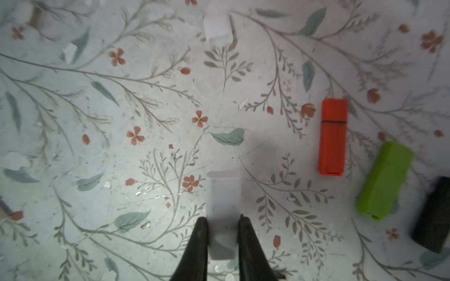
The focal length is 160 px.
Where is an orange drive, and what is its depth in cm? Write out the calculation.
Position in the image: (333, 137)
Endpoints: (331, 175), (335, 98)
Span in the image = sqrt((335 - 331)**2 + (175 - 98)**2) = 77 px
Physical span ~ 5.5 cm
Distance from the camera = focal length * physical span / span in the image = 160 * 5.5 / 77 = 11.4 cm
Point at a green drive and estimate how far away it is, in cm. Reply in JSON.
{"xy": [384, 181], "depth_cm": 11.8}
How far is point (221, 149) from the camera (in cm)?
12.9
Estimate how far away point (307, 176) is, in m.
0.128
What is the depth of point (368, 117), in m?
0.127
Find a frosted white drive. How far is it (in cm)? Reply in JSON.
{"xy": [222, 194], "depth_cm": 8.8}
